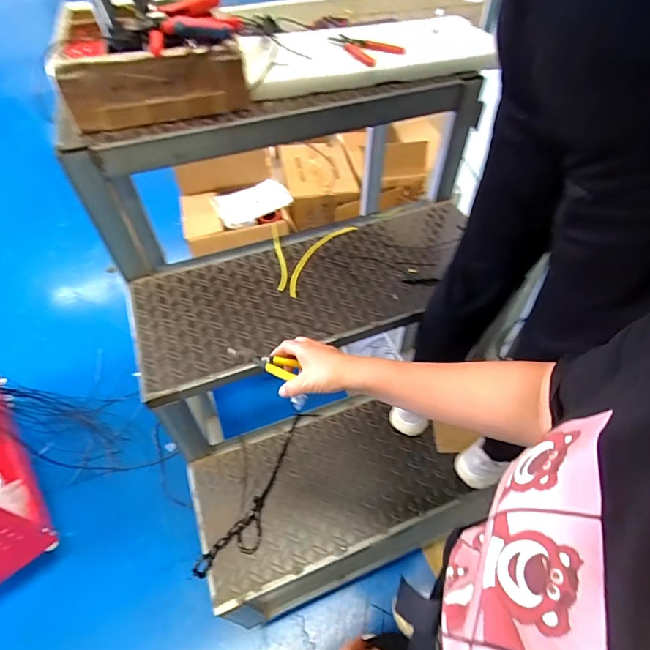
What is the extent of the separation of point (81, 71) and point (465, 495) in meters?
1.01

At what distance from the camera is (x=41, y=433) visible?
52.17 inches

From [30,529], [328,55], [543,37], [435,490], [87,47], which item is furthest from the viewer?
[30,529]

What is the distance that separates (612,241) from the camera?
0.39 m

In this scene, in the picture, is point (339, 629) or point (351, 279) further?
point (339, 629)

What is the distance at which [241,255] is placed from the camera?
0.90 meters

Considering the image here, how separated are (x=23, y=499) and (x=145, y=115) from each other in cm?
111.1

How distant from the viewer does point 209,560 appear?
0.78m

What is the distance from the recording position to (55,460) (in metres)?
1.29

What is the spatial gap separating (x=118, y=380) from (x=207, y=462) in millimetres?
906

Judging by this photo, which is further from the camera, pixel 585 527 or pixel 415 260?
pixel 415 260

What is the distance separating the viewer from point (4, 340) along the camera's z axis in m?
1.79

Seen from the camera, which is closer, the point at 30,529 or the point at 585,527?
the point at 585,527

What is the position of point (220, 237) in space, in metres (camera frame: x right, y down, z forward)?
(-0.439, -0.368, 1.720)

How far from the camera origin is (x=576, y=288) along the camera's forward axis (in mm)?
444

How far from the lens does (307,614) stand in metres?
1.13

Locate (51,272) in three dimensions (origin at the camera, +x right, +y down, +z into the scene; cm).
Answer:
(-131.5, -25.2, 196.5)

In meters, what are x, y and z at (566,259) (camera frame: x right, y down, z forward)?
(0.257, -0.070, 0.436)

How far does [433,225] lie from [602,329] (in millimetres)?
566

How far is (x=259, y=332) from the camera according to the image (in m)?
0.77

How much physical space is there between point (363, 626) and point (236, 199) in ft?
5.36

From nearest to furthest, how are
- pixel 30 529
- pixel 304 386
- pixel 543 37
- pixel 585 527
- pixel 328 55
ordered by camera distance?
pixel 585 527 → pixel 543 37 → pixel 304 386 → pixel 328 55 → pixel 30 529

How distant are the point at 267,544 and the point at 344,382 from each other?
0.49 meters
